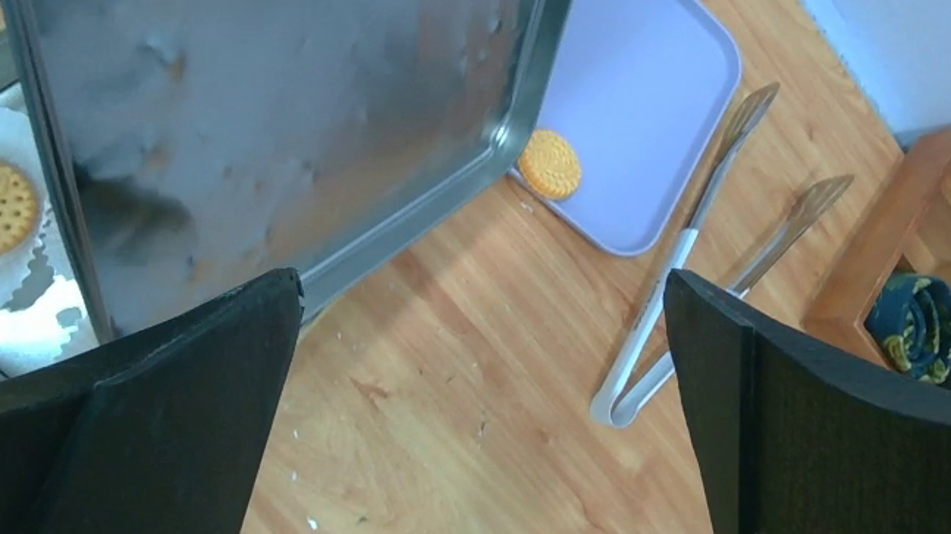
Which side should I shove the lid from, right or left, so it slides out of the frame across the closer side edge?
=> right
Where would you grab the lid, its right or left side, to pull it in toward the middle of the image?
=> right
